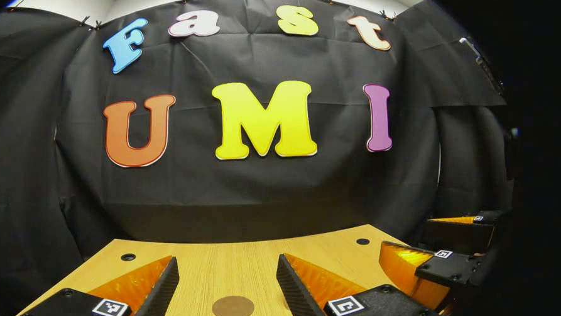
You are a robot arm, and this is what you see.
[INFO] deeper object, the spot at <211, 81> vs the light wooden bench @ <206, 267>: The spot at <211, 81>
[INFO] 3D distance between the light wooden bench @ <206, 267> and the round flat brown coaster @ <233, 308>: 186mm
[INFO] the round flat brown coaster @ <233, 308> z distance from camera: 292mm
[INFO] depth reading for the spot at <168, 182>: 572mm
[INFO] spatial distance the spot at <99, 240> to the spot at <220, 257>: 513mm
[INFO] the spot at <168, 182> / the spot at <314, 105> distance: 581mm
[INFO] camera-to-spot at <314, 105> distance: 690mm
